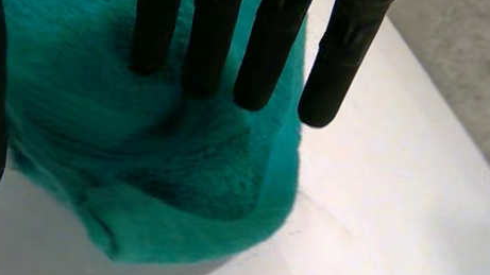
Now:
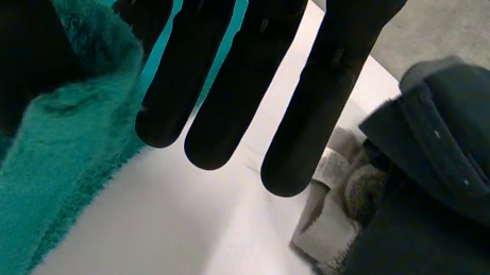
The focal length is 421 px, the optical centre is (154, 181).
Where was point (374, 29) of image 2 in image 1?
on the gripper
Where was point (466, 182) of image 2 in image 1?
out of view
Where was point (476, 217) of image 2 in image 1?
out of view
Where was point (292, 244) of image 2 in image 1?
out of view
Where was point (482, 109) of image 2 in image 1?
out of view
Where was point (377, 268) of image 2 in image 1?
out of view
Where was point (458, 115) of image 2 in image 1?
out of view
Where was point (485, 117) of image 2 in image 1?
out of view
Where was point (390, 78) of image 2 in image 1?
out of view
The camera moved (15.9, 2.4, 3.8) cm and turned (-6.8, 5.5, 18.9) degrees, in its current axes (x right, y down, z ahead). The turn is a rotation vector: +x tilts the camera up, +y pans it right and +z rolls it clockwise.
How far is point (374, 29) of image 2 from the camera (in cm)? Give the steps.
Same point in image 1: it moves with the camera, so can't triangulate
Depth by eye ≈ 11.0 cm
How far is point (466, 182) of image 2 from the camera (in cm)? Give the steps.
Same point in image 1: out of view, so can't triangulate
Depth by eye ≈ 17.1 cm
